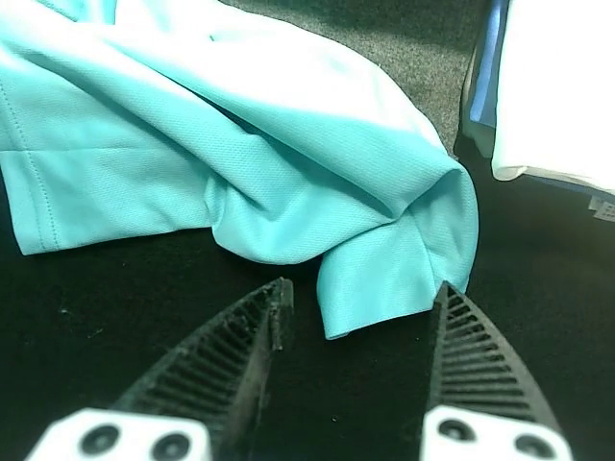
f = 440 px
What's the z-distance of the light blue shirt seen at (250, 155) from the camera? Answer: Roughly 21.8 cm
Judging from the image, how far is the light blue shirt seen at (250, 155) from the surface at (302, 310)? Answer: Roughly 9.5 cm
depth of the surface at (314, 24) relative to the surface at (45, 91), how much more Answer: Roughly 3.3 cm
